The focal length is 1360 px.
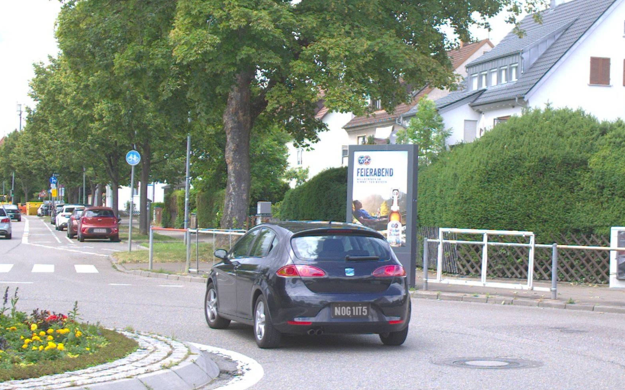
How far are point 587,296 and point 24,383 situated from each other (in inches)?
587

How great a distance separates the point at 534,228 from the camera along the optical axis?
85.9 ft

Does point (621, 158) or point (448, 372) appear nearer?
point (448, 372)

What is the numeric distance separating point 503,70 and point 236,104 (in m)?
29.7

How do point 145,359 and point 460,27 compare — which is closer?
point 145,359

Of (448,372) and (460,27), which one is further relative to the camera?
(460,27)

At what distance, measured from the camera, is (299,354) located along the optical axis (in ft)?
49.4

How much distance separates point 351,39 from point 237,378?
20116 millimetres

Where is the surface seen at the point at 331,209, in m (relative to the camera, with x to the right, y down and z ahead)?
(0.56, 0.44, 40.37)

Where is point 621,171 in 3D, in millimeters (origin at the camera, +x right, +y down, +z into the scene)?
(5751, -438, 25234)

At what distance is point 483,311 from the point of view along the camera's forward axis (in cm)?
2138

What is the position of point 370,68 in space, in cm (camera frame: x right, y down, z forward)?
(142, -306, 3313)

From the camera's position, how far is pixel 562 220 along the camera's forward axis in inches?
1019

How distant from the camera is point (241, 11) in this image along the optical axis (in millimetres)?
31332

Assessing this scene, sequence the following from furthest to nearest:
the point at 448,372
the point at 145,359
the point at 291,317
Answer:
the point at 291,317, the point at 448,372, the point at 145,359

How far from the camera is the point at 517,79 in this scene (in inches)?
2630

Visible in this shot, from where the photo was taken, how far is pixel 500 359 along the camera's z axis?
1472 centimetres

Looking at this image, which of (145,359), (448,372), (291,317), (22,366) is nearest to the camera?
(22,366)

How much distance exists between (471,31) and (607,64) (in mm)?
25824

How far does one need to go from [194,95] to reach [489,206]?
607 inches

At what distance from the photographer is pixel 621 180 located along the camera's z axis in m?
25.2

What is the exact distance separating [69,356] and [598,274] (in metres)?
15.6

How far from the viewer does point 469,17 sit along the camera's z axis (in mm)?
37050
